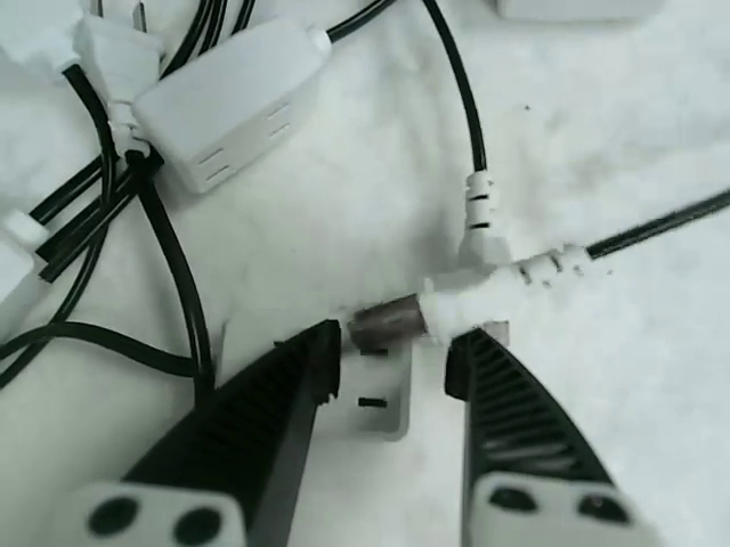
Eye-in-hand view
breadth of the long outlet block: 31 mm
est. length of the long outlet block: 55 mm
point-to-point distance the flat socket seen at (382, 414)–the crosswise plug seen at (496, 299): 44 mm
